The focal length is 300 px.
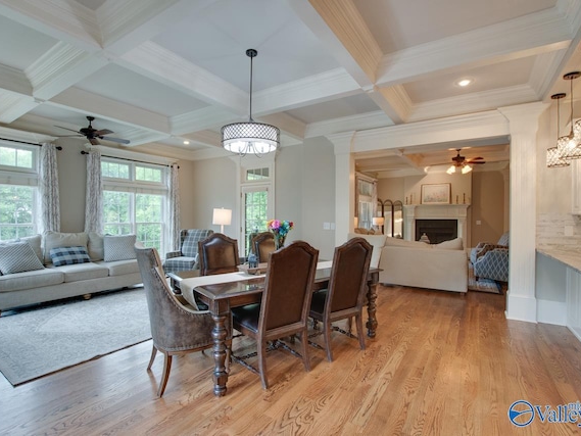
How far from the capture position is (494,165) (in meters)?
8.57

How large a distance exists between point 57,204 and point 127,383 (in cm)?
407

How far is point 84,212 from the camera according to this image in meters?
5.36

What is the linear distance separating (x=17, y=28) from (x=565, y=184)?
19.0ft

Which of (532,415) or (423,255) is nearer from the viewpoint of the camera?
(532,415)

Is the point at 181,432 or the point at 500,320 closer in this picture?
the point at 181,432

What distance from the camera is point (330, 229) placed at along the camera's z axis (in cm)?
531

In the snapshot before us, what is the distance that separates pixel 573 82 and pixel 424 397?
11.1ft

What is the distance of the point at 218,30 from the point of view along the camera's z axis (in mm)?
2584

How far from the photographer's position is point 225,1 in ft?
7.29

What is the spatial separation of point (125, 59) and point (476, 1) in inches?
113

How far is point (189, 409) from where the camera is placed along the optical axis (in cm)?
192

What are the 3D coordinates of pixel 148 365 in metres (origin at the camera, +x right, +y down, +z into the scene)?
(-1.17, 1.21, 2.46)

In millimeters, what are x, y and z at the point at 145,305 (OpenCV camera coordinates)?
(-2033, 1228, 4165)

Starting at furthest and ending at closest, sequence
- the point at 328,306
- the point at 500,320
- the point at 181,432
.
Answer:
1. the point at 500,320
2. the point at 328,306
3. the point at 181,432

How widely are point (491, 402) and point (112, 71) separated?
4.53 metres

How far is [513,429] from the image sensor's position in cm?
181

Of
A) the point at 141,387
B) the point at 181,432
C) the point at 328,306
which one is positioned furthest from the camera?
the point at 328,306

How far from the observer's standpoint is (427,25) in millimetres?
2559

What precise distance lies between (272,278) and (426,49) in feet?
8.35

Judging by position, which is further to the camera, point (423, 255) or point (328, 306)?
point (423, 255)

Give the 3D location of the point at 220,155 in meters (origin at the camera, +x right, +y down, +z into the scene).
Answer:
(-1.63, -1.44, 6.91)

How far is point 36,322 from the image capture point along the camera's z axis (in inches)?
136
